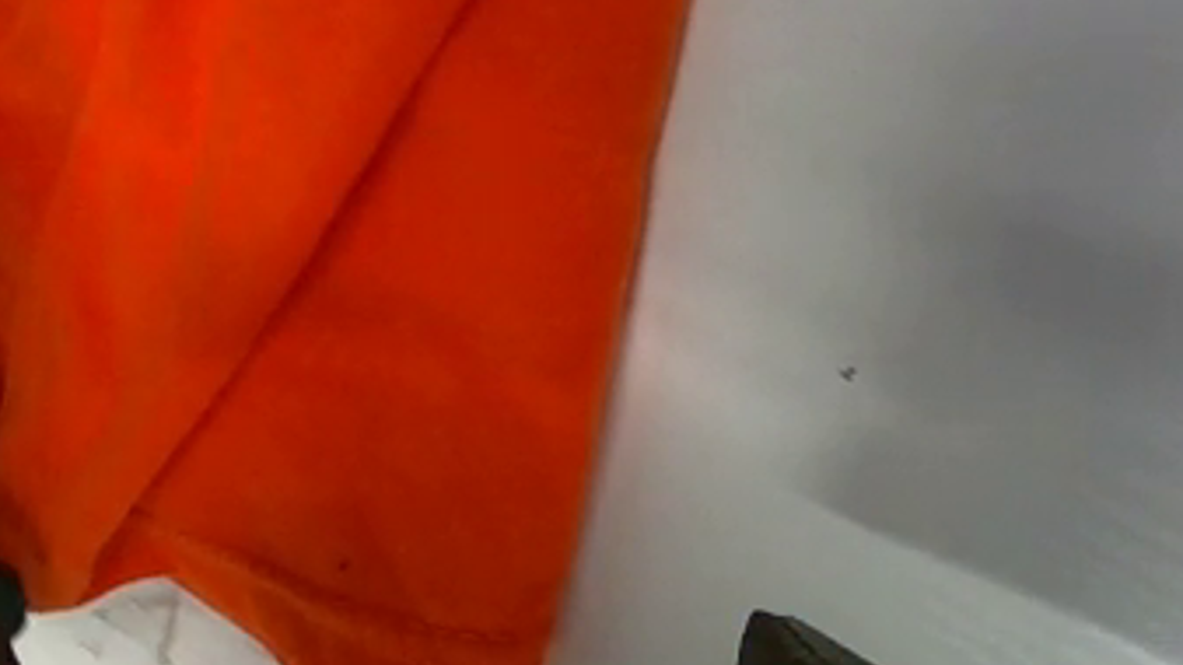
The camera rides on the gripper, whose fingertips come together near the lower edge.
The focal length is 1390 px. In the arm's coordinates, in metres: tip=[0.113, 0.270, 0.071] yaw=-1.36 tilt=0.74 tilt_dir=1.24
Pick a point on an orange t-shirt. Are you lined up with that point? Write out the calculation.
Orange t-shirt: at (246, 117)
Where the gripper would land, going straight down: (577, 502)
Gap right in the image ≈ -0.039 m
Gap up in the image ≈ 0.046 m
Image right, in the arm's axes = (cos(yaw), sin(yaw)) = (cos(-1.36), sin(-1.36)) = (0.209, -0.978)
Image up, in the arm's axes = (-sin(yaw), cos(yaw)) = (0.978, 0.209)
Move = gap right × image right + gap up × image up = -0.039 × (0.209, -0.978) + 0.046 × (0.978, 0.209) = (0.037, 0.048) m
New position = tip + move = (0.113, 0.270) + (0.037, 0.048) = (0.150, 0.318) m
Distance to move = √(0.037² + 0.048²) = 0.061 m
Lined up (within 0.02 m)? 0.061 ≥ 0.02, so no
